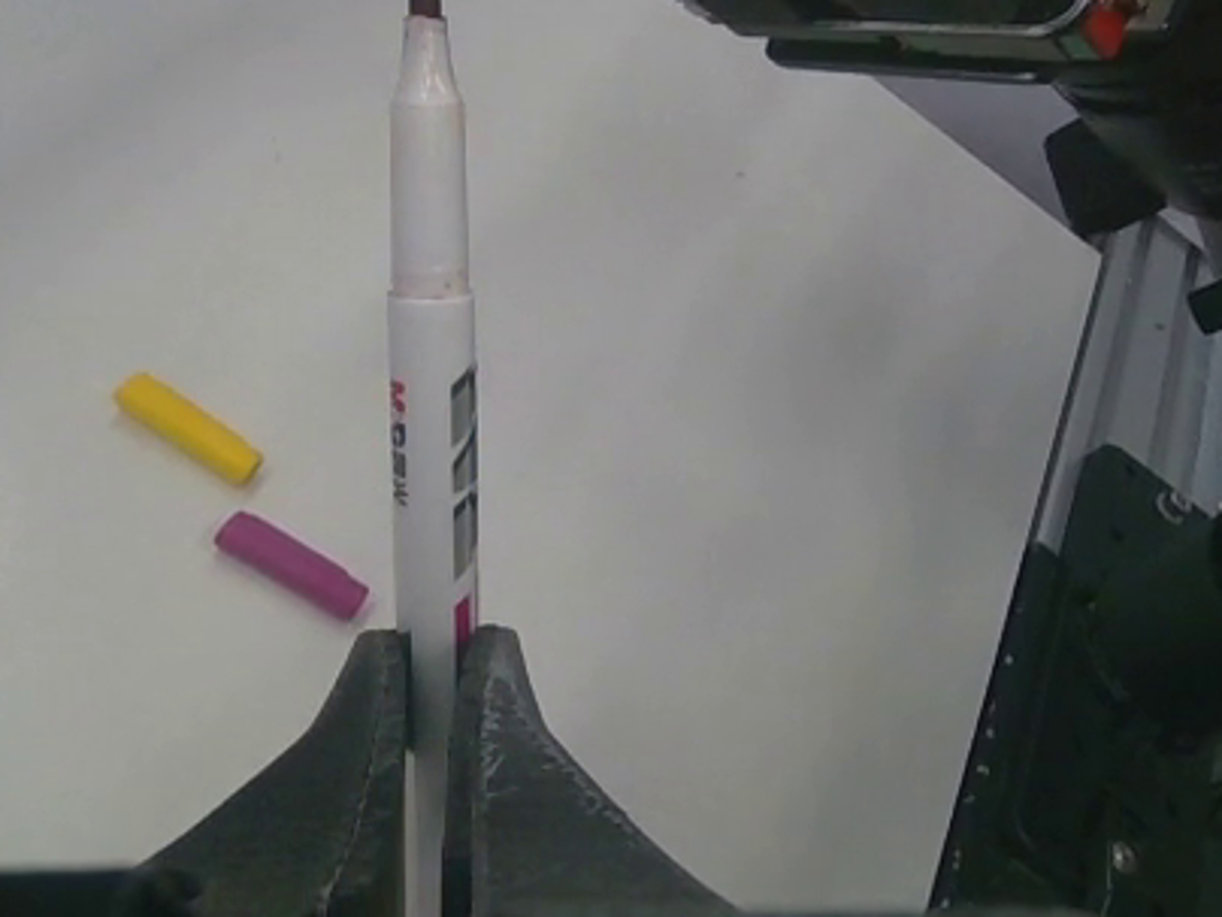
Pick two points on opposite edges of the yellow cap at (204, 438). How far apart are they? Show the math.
True size ≈ 4.2 cm
Opposite edges: (124, 384), (255, 472)
Size in pixels = √((255 − 124)² + (472 − 384)²) = 158 px
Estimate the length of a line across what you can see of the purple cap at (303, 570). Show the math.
True size ≈ 4.1 cm
Opposite edges: (225, 525), (362, 604)
Size in pixels = √((362 − 225)² + (604 − 525)²) = 158 px
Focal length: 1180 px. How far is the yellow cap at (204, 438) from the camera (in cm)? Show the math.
Distance = focal length × true size ÷ size in pixels = 1180 × 4.2 ÷ 158 = 31.4 cm
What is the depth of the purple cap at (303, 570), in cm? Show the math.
Distance = focal length × true size ÷ size in pixels = 1180 × 4.1 ÷ 158 = 30.6 cm
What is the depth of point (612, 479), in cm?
37.8
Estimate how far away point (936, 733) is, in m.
0.379
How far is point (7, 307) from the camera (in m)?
0.320
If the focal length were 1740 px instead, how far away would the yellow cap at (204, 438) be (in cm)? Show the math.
Distance = focal length × true size ÷ size in pixels = 1740 × 4.2 ÷ 158 = 46.3 cm
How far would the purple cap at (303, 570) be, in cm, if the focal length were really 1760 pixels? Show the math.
Distance = focal length × true size ÷ size in pixels = 1760 × 4.1 ÷ 158 = 45.7 cm
